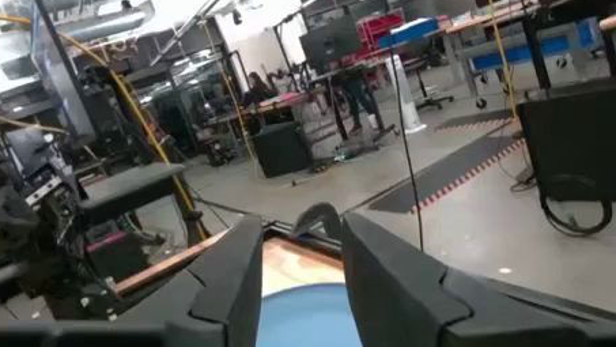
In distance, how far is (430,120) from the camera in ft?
17.067

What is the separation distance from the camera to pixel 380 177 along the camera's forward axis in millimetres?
3813

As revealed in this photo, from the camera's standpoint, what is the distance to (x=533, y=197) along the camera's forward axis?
2542mm

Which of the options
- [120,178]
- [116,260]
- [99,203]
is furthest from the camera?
[116,260]

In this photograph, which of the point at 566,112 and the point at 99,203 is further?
the point at 566,112

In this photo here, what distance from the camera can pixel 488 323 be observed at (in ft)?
0.201

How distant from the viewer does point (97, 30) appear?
488.2 centimetres

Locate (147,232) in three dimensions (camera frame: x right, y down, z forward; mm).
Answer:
(-1498, 545, 4014)

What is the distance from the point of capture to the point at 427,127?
4.964 m

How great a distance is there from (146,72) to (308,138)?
2212 mm

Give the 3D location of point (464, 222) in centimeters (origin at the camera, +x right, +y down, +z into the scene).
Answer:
(85.1, 26.6, 253.4)

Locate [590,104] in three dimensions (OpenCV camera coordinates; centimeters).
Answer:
(125.2, -31.2, 207.2)

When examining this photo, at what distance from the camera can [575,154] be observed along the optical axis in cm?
217.1

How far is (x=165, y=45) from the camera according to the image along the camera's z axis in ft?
17.781

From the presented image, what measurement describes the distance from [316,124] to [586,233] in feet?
12.547

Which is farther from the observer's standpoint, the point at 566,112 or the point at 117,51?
the point at 117,51

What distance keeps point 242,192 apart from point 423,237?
106.49 inches

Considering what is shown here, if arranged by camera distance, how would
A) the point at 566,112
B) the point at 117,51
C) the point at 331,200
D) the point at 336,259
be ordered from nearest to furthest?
1. the point at 336,259
2. the point at 566,112
3. the point at 331,200
4. the point at 117,51

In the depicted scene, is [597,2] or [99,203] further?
[597,2]

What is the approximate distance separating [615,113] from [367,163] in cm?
241.3

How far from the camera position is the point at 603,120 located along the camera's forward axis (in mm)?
2067

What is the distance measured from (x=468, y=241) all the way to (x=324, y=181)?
2.039m

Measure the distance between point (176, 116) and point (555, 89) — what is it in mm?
4515
